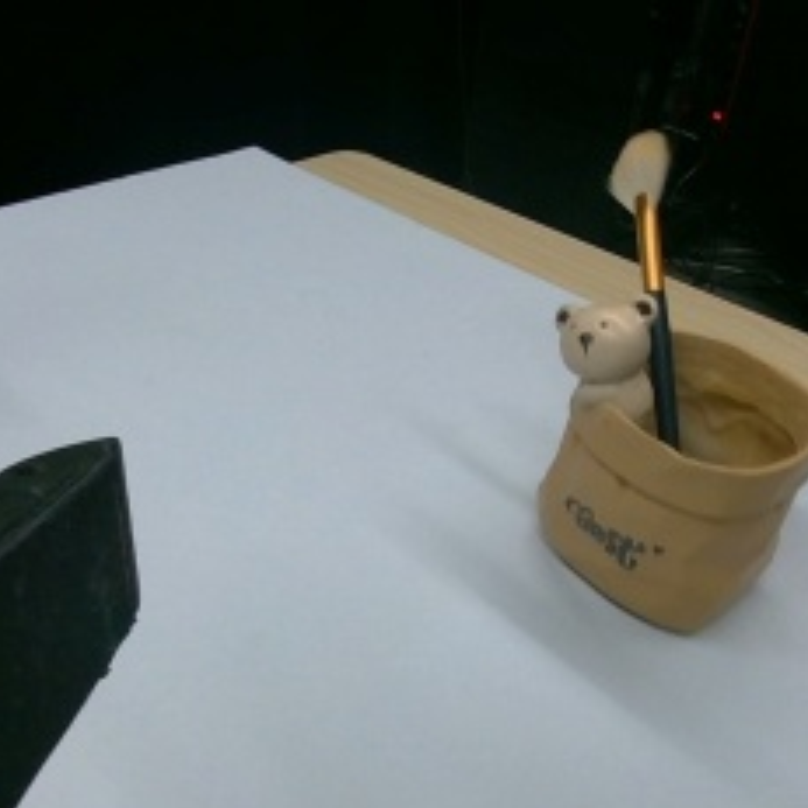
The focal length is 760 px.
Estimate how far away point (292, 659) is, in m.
0.250
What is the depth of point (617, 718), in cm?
23.6
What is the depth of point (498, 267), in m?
0.472
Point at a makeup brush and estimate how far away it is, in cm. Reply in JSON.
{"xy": [641, 169], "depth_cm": 26.3}
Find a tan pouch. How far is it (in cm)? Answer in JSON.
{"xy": [662, 515], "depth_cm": 23.1}
